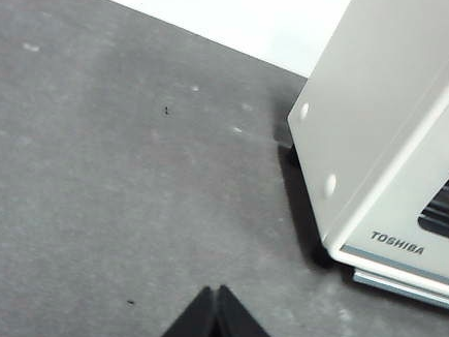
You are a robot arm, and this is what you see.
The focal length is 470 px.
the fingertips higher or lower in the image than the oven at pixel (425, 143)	lower
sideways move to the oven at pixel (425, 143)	12.3 centimeters right
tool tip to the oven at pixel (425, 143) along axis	16.4 centimeters
